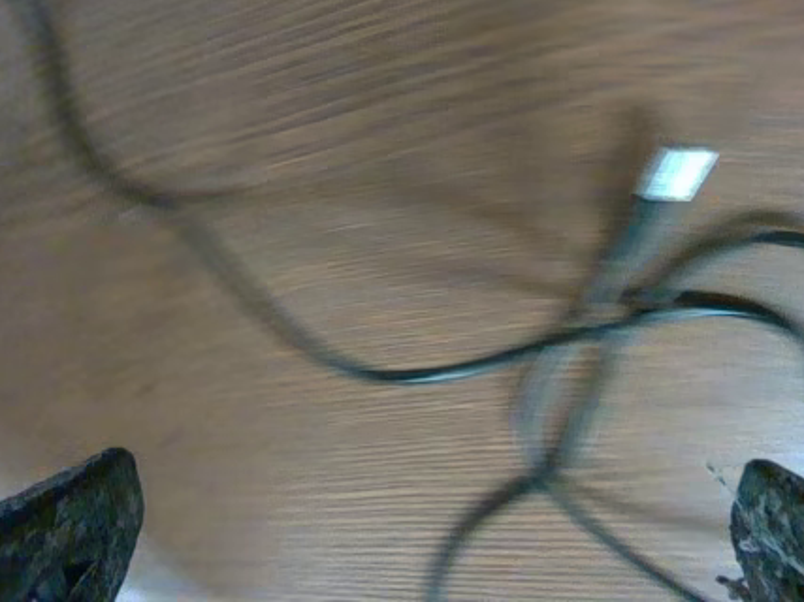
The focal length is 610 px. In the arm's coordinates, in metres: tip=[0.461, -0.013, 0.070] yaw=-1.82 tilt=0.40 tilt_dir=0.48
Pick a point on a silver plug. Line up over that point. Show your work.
Silver plug: pixel (680, 170)
Spot straight below the gripper: (519, 353)
Gap right in the picture ~ 0.039 m
Gap up in the picture ~ 0.050 m
Picture right, in the arm's axes = (cos(yaw), sin(yaw)) = (cos(-1.82), sin(-1.82)) = (-0.247, -0.969)
Picture up, in the arm's axes = (-sin(yaw), cos(yaw)) = (0.969, -0.247)
Move = gap right * picture right + gap up * picture up = 0.039 * (-0.247, -0.969) + 0.050 * (0.969, -0.247) = (0.039, -0.050) m
Target = tip + move = (0.461, -0.013) + (0.039, -0.050) = (0.500, -0.063) m
Distance to move = sqrt(0.039**2 + (-0.050)**2) = 0.063 m
Lined up before moving (within 0.02 m)? 0.063 >= 0.02, so no
